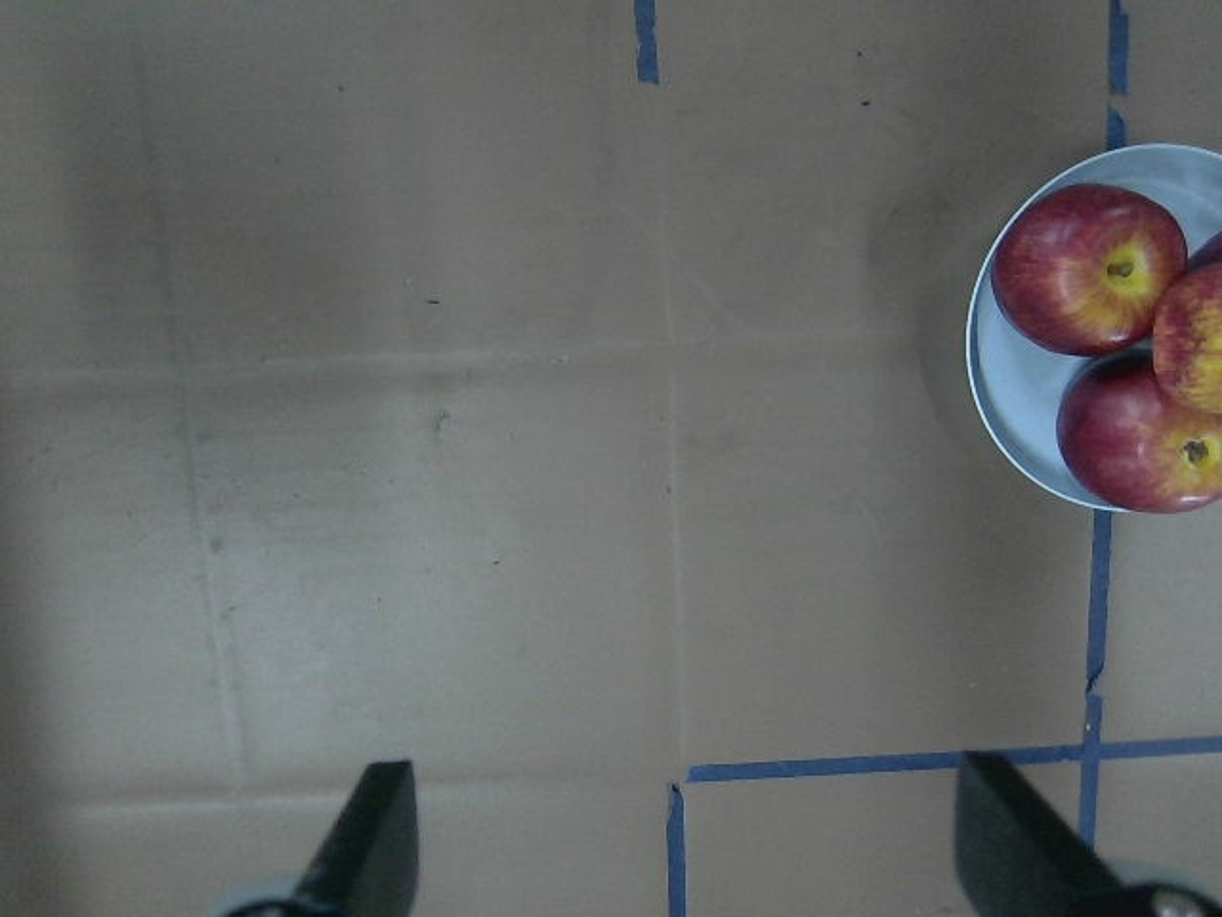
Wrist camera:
<question>check: width of the streaked apple at pixel (1089, 258) < 10 centimetres? Return a boolean.</question>
<answer>true</answer>
